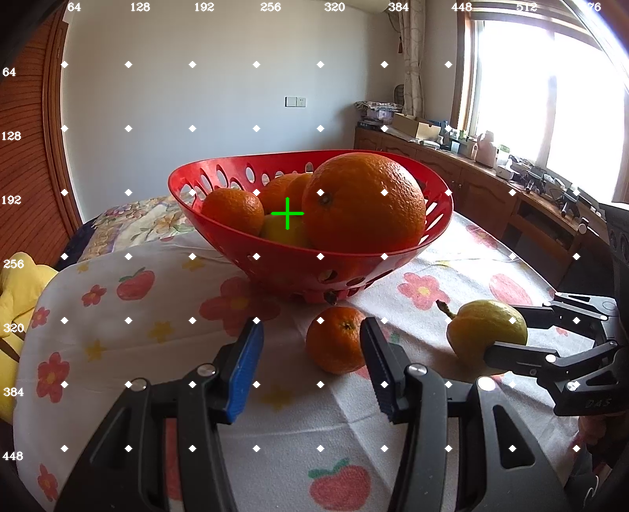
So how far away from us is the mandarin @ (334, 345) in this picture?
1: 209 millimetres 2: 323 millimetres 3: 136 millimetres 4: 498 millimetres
3
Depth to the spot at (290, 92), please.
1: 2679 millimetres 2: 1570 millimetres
2
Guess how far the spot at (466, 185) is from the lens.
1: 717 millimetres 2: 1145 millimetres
2
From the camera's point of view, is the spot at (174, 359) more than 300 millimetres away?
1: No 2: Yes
1
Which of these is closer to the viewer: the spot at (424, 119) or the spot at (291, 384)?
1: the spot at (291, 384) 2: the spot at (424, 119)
1
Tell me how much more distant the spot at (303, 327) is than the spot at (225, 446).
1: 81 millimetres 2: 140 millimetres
1
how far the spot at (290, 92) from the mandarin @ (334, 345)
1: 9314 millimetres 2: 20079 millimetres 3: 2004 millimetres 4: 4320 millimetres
3
